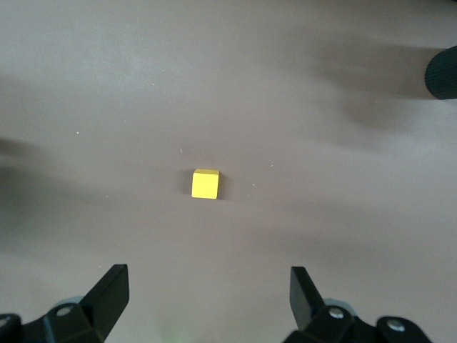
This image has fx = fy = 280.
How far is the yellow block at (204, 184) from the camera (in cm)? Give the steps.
True size: about 5.5 cm
Edge pixels: (204, 197), (206, 169)
Size in the image = sqrt((206 - 204)^2 + (197 - 169)^2) = 28 px
Distance = focal length * true size / size in the image = 280 * 5.5 / 28 = 55.0 cm
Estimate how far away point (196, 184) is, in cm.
54.3
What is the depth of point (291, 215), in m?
0.60
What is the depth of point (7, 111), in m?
0.57
